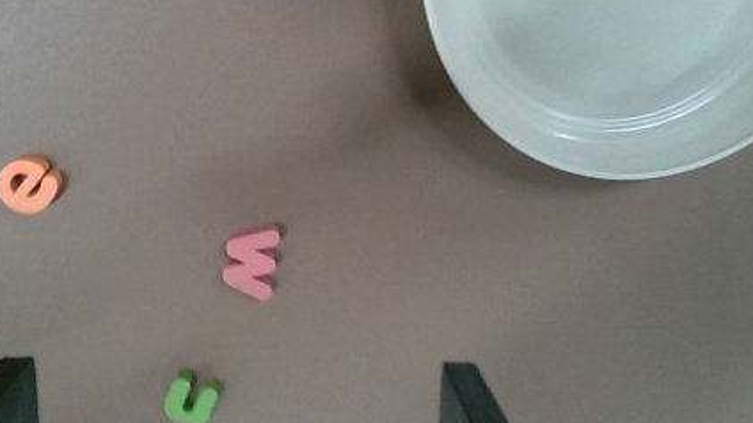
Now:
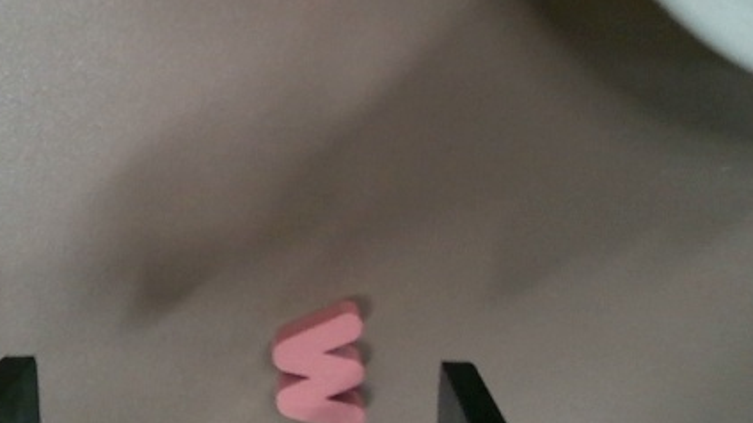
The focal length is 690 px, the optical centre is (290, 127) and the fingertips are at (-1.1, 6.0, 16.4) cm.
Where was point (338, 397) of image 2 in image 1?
[258, 278]
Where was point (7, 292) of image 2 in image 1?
[84, 181]
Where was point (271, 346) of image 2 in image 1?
[226, 240]
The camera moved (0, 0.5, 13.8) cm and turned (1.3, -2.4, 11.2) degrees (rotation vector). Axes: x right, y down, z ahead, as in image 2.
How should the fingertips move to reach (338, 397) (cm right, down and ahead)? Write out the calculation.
Same point in image 1: (258, 278)
Lens distortion: small
Without the rotation = (258, 278) rotated by (-1.3, 2.4, -11.2) degrees = (318, 295)
Parallax in y = 295 − 397 = -102 px
Pixels from centre = 295 − 127 = 168 px
Depth = (focal length × move down − pixels from centre × move ahead) ÷ parallax = (690 × 0.5 − 168 × 13.8) ÷ (-102) = (345 − 2318.4) ÷ (-102) = -1973.4 ÷ (-102) = 19.3 cm
Right of the camera = (x − centre x) × depth ÷ focal length = (338 − 290) × 19.3 ÷ 690 = 1.3 cm
Down from the camera = (y − centre y) × depth ÷ focal length = (397 − 127) × 19.3 ÷ 690 = 7.6 cm
Offset = (right, down, depth) − fingertips = (1.3, 7.6, 19.3) − (-1.1, 6.0, 16.4) = (2.4, 1.6, 2.9) cm
Between the fingers? no
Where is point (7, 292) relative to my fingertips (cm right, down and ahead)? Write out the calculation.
Same point in image 1: (84, 181)
Lens distortion: small
Without the rotation = (84, 181) rotated by (-1.3, 2.4, -11.2) degrees = (130, 232)
Parallax in x = 130 − 7 = 123 px
Pixels from centre = 130 − 290 = -160 px
Depth = (focal length × move right − pixels from centre × move ahead) ÷ parallax = (690 × 0 − (-160) × 13.8) ÷ 123 = (0 − (-2208)) ÷ 123 = 2208 ÷ 123 = 18.0 cm
Right of the camera = (x − centre x) × depth ÷ focal length = (7 − 290) × 18.0 ÷ 690 = -7.4 cm
Down from the camera = (y − centre y) × depth ÷ focal length = (292 − 127) × 18.0 ÷ 690 = 4.3 cm
Offset = (right, down, depth) − fingertips = (-7.4, 4.3, 18.0) − (-1.1, 6.0, 16.4) = (-6.3, -1.7, 1.6) cm
Between the fingers? no
